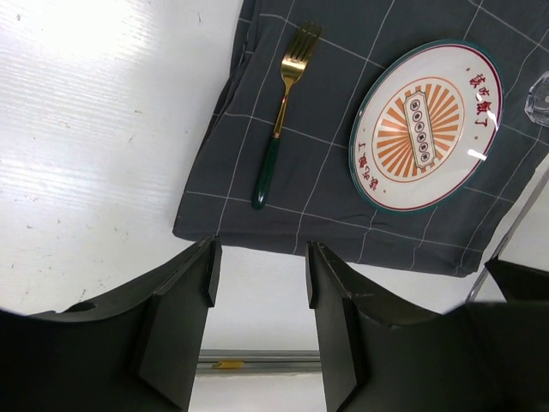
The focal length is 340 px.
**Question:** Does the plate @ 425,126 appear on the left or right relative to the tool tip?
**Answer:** Right

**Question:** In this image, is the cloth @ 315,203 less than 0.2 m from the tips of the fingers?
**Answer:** No

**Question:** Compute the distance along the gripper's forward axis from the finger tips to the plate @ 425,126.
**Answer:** 24.3 cm

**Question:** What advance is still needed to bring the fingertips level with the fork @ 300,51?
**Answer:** 22.7 cm

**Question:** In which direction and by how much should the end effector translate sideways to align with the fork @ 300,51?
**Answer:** Right by 2.8 cm

